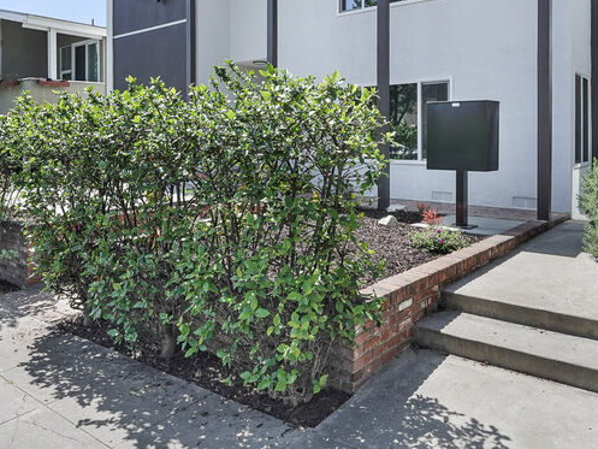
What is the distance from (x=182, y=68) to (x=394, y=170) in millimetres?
6121

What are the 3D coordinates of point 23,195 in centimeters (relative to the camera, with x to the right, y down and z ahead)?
(-258, -30, 506)

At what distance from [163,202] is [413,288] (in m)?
2.11

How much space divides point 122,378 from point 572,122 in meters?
7.55

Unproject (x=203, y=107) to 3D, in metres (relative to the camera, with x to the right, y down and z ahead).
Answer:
(-0.68, -0.86, 3.75)

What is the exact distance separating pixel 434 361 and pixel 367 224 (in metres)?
3.27

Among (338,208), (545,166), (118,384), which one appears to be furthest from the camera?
(545,166)

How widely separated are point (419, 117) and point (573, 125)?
273 cm

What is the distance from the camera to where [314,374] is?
370 cm

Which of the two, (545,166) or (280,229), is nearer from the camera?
(280,229)

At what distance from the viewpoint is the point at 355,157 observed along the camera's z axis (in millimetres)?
3331

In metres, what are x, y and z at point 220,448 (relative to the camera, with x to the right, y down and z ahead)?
(-0.44, 1.27, 3.26)

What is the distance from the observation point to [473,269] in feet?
17.9

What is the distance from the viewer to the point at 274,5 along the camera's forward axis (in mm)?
10477

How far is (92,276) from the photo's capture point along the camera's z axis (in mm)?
4922

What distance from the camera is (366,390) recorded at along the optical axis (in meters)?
3.84

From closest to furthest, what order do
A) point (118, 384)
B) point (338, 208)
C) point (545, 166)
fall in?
1. point (338, 208)
2. point (118, 384)
3. point (545, 166)

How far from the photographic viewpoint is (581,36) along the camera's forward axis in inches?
361

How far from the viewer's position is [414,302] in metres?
4.43

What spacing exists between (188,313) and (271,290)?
36.6 inches

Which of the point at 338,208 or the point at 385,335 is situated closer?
the point at 338,208

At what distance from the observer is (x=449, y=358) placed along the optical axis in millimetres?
4244
